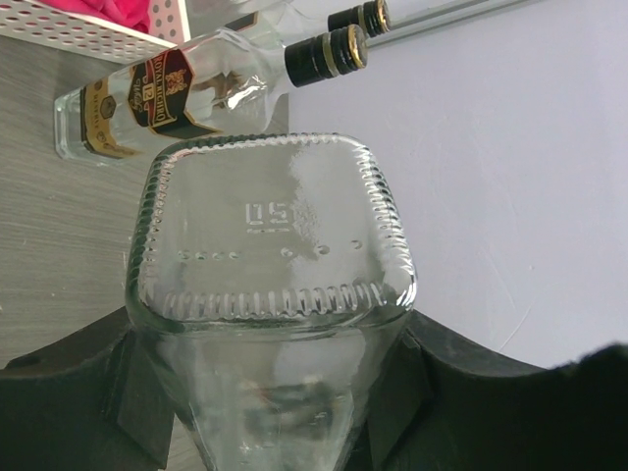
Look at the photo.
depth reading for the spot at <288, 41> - 378 mm.
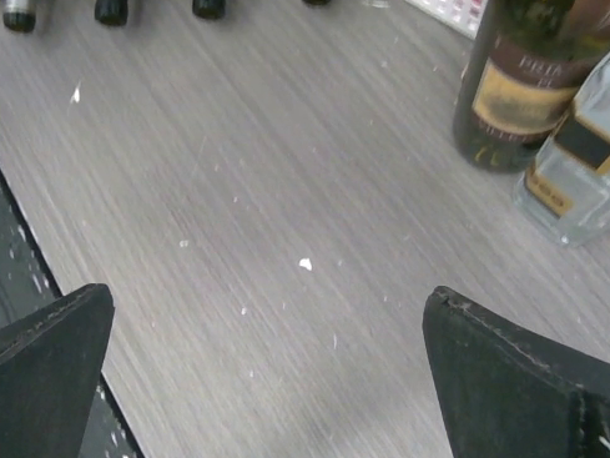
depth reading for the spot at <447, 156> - 441 mm.
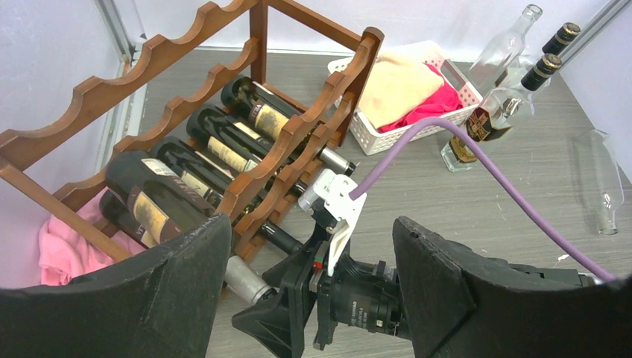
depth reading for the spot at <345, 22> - 775 mm.
